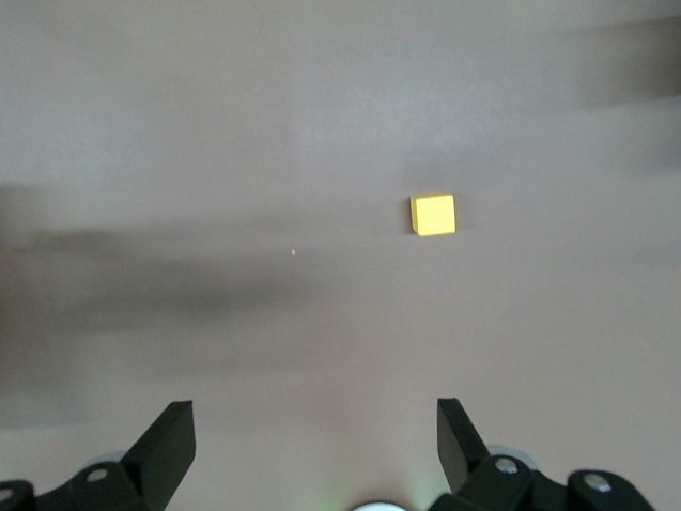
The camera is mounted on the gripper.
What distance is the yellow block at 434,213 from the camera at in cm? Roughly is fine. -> ~55 centimeters.
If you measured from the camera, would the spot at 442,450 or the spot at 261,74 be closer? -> The spot at 442,450.
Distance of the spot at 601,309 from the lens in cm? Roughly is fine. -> ~62 centimeters.
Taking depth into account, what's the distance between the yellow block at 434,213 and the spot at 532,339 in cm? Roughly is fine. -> ~27 centimeters.
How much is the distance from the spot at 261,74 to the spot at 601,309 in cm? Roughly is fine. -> ~60 centimeters.
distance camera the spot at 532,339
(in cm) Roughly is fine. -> ~63 centimeters.
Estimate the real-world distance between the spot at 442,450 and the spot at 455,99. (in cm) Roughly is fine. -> ~51 centimeters.
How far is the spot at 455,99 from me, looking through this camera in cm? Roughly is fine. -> ~56 centimeters.
